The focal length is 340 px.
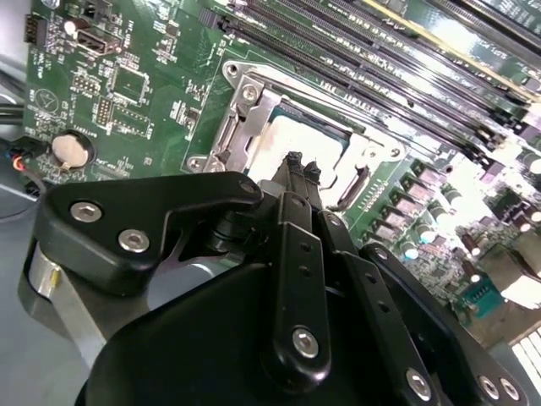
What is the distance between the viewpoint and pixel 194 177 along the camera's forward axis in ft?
0.339

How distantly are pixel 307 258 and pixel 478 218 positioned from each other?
0.156 meters

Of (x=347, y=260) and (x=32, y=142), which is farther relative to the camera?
(x=32, y=142)

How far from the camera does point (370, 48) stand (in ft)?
0.494

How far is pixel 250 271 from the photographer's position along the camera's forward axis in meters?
0.084

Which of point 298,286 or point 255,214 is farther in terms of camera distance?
point 255,214

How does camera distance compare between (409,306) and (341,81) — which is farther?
(341,81)

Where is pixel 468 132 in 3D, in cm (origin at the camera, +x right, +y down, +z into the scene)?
(10.0, -3.4, 16.6)

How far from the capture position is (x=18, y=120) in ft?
0.639

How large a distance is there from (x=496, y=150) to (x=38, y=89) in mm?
233

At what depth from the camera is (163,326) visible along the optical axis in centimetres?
6.1

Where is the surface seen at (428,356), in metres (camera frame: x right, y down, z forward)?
(0.044, 0.043, 0.092)

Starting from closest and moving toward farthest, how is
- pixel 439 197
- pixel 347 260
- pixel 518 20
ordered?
1. pixel 347 260
2. pixel 518 20
3. pixel 439 197

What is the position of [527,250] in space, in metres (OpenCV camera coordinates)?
(0.147, 0.028, 0.189)

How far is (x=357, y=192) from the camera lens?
0.186 metres

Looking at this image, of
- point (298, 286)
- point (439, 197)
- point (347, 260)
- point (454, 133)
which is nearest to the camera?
point (298, 286)

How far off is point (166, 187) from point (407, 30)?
4.96 inches

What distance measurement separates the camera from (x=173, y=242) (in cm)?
9.5

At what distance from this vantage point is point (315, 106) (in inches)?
6.53

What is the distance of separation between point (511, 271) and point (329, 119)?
0.134m

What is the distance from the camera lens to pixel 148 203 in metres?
0.083

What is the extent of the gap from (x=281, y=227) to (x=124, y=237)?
0.144 feet

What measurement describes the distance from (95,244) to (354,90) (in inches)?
5.38
